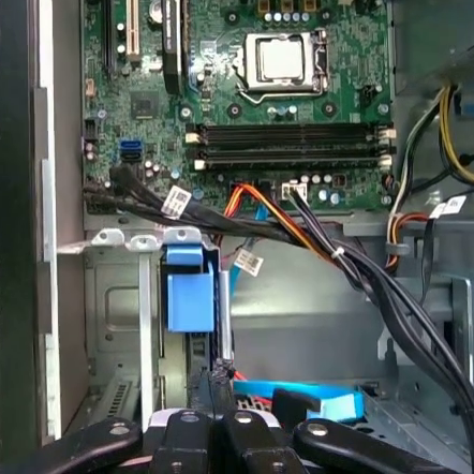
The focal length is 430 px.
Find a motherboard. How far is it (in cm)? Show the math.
Pixel: (233, 71)
Opposite edges: (85, 85), (389, 85)
Apparent size = 389 − 85 = 304 px
True size ≈ 24.4 cm
Depth = focal length × true size ÷ apparent size = 430 × 24.4 ÷ 304 = 34.5 cm
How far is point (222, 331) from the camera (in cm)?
20.6
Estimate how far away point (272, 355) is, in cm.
35.4
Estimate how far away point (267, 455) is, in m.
0.091
